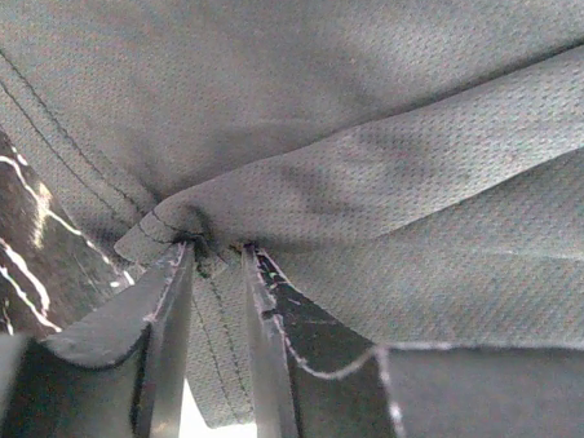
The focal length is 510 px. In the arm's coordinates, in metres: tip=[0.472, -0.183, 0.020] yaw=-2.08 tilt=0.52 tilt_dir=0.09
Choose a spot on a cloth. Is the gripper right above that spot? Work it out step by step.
Cloth: pixel (367, 75)
Going straight down, the gripper lands at: (226, 240)
Gap right in the picture ~ 0.036 m
Gap up in the picture ~ 0.054 m
Picture right, in the arm's axes = (cos(yaw), sin(yaw)) = (cos(-2.08), sin(-2.08)) = (-0.487, -0.873)
Picture up, in the arm's axes = (-sin(yaw), cos(yaw)) = (0.873, -0.487)
Move = gap right * picture right + gap up * picture up = 0.036 * (-0.487, -0.873) + 0.054 * (0.873, -0.487) = (0.030, -0.058) m
Target = tip + move = (0.472, -0.183) + (0.030, -0.058) = (0.502, -0.241) m
Length of the move = sqrt(0.030**2 + (-0.058)**2) = 0.065 m
Lined up (within 0.02 m)? 0.065 >= 0.02, so no
